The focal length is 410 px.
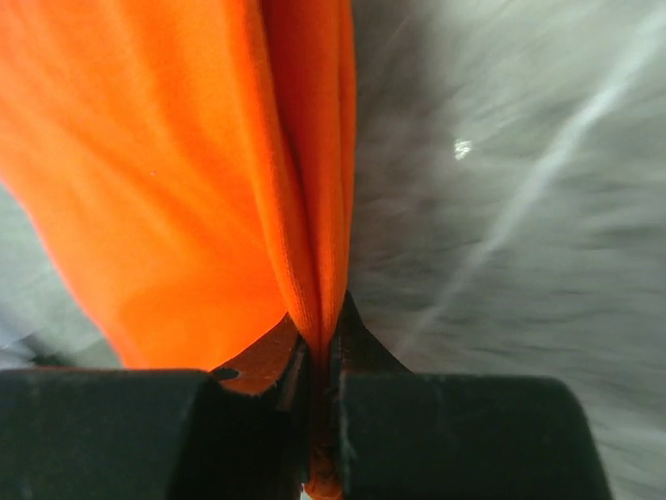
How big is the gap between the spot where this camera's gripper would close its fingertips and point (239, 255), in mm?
38

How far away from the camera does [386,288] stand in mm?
139

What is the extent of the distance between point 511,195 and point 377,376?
0.082 m

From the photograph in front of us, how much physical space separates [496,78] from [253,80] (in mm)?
64

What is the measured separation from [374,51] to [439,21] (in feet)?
0.060

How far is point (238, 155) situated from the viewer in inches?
5.44

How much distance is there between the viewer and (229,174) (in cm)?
14.4

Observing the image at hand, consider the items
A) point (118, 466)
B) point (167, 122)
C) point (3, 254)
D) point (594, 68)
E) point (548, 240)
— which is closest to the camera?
point (118, 466)

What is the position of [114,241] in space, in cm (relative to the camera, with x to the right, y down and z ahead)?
(-11.3, -0.3, 20.2)

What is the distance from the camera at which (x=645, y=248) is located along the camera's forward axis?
91 millimetres

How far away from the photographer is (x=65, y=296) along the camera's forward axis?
1.159ft

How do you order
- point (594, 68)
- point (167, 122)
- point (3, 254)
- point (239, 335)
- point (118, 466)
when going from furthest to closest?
point (3, 254)
point (239, 335)
point (167, 122)
point (594, 68)
point (118, 466)

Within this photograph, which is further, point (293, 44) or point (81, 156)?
point (81, 156)

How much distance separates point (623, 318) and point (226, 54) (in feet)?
0.426

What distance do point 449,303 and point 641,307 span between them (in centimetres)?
4.9

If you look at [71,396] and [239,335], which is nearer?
[71,396]

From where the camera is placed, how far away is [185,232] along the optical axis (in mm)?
168

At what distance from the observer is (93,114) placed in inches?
6.66

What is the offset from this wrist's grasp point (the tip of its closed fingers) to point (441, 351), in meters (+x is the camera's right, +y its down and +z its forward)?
(0.039, 0.017, -0.010)

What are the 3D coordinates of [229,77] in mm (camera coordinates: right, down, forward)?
(-34, -52, 124)

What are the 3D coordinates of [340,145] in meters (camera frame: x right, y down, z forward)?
(0.000, -0.029, 0.116)

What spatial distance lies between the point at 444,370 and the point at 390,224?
5.6 cm

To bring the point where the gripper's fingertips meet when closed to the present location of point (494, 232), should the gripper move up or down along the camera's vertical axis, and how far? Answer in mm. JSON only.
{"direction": "up", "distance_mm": 23}

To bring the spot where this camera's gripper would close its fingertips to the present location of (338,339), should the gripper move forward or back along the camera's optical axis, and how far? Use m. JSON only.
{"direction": "back", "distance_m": 0.053}

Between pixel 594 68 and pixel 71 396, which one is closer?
pixel 71 396

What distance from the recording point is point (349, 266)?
0.144 m

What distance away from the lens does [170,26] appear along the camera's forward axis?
0.129m
